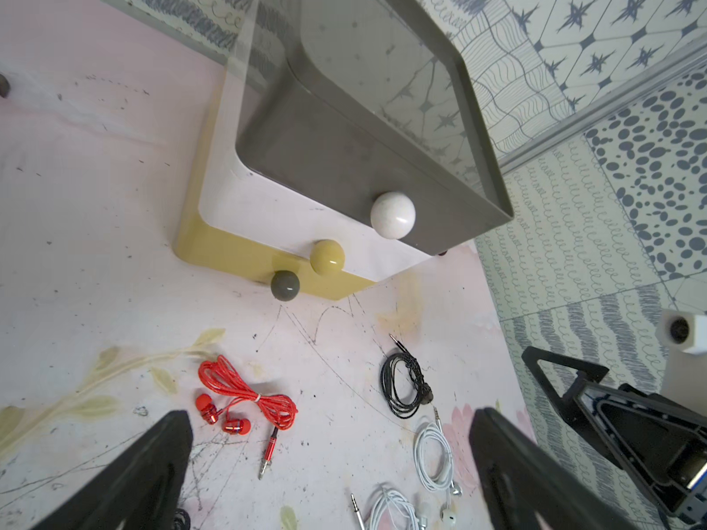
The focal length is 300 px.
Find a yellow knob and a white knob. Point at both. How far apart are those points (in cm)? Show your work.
Yellow knob: at (326, 256), depth ~ 24.0 cm
White knob: at (394, 212), depth ~ 19.0 cm
Gap in the image plane ~ 5.1 cm
Depth gap = 24.0 - 19.0 = 5.0 cm
Distance = sqrt(gap in the image plane**2 + depth gap**2) = sqrt(5.1**2 + 5.0**2) = 7.1 cm
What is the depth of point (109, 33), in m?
0.31
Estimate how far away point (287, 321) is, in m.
0.33
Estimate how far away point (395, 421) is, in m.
0.37
